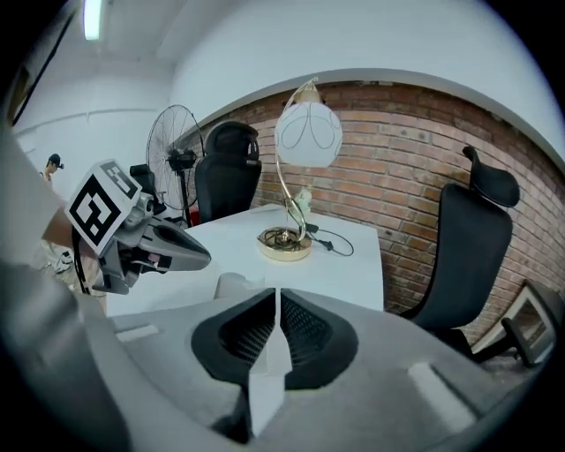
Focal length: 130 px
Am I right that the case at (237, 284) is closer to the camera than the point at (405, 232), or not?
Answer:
Yes.
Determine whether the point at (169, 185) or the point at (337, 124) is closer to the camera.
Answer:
point at (337, 124)
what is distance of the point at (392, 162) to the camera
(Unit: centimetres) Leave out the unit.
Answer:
48.3
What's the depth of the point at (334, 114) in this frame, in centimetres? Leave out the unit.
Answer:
19.8
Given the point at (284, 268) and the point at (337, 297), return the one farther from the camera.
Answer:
point at (284, 268)
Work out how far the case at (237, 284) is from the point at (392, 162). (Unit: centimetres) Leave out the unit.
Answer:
75.0
